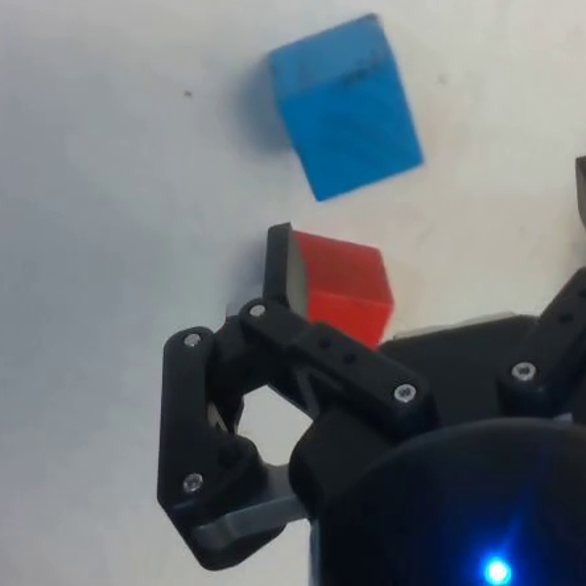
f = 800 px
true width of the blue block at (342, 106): 4.7cm
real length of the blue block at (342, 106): 6.8cm
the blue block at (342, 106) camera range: 31.6cm
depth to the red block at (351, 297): 37.5cm
